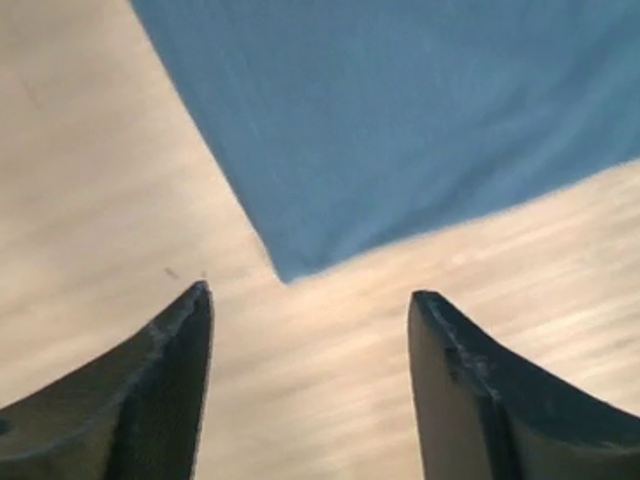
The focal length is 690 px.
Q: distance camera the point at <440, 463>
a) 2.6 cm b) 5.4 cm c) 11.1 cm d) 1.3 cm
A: c)
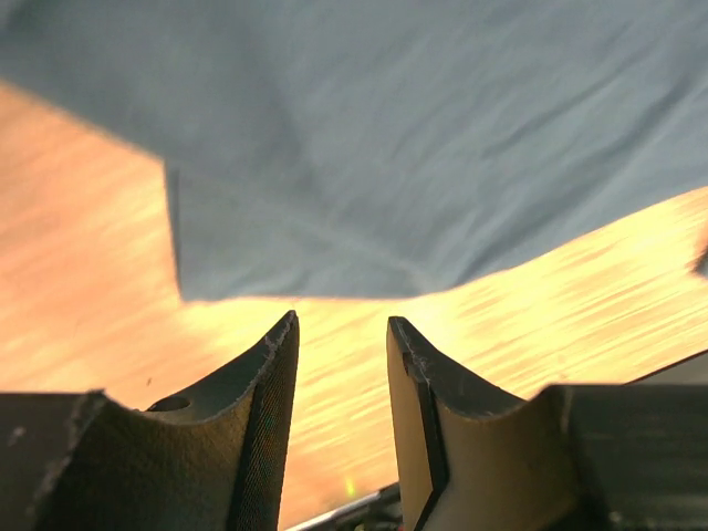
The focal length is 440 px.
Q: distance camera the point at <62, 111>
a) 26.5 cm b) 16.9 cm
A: b)
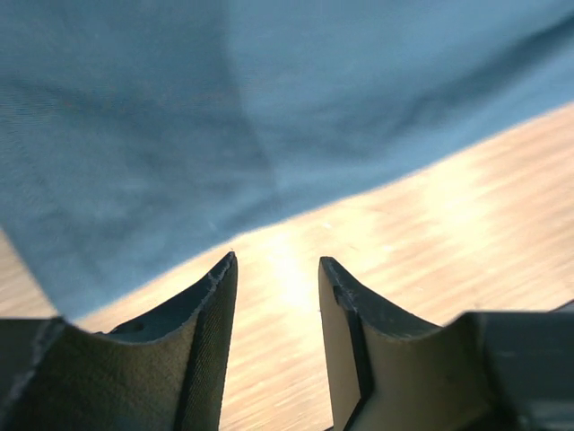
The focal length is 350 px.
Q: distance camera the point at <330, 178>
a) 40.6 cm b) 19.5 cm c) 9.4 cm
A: b)
